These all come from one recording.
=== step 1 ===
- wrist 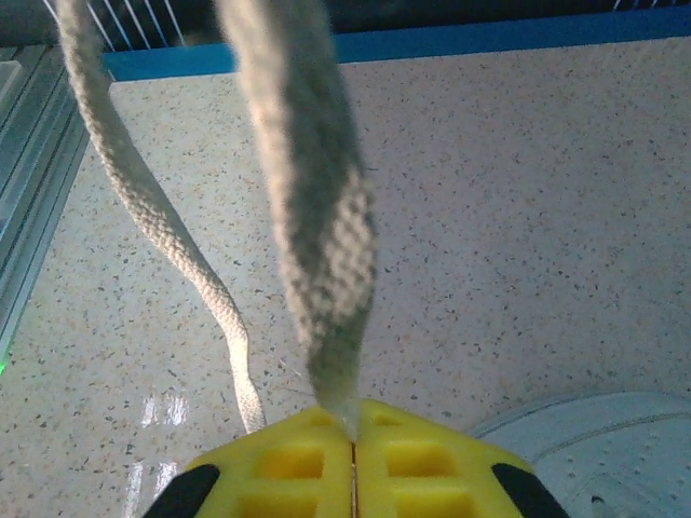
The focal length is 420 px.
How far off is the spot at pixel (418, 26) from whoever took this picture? 16.4 inches
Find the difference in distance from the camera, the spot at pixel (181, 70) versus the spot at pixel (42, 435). 7.0 inches
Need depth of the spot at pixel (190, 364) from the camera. 9.6 inches
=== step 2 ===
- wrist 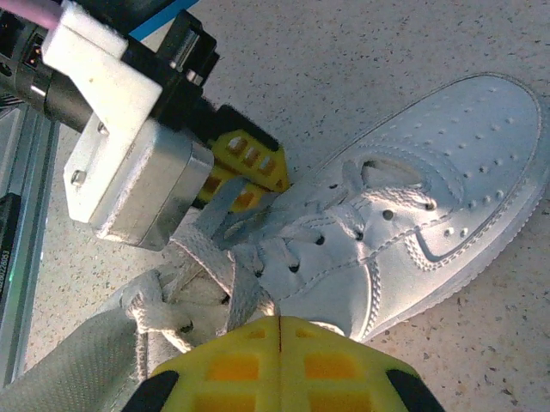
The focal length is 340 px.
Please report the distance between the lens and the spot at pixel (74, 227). 12.5 inches
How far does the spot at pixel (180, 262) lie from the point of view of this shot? 4.2 inches
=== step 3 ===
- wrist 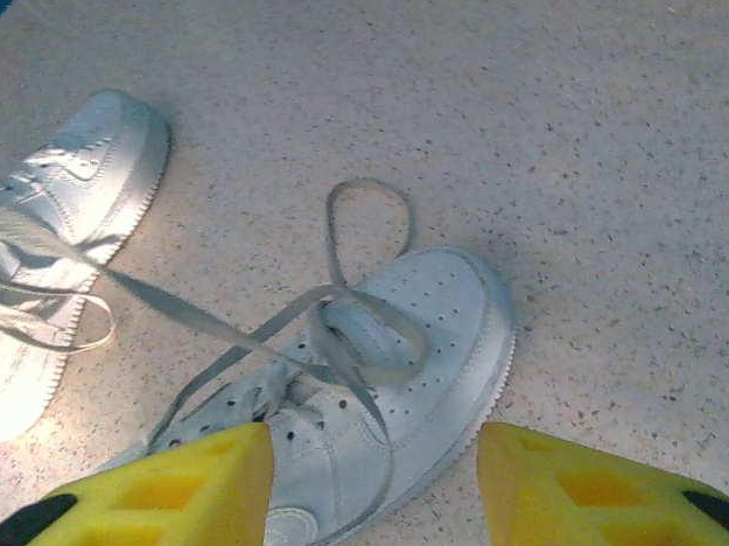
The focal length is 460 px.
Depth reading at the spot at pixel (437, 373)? 7.8 inches
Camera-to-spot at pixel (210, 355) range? 11.9 inches
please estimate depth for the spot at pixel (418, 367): 7.8 inches
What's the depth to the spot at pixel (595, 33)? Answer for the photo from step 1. 15.6 inches
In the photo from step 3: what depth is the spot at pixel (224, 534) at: 2.6 inches
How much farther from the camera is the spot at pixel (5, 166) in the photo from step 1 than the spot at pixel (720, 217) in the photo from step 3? 3.6 inches
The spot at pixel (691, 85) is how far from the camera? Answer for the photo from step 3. 10.9 inches
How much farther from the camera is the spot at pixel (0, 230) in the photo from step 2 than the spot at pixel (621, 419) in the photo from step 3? 4.9 inches
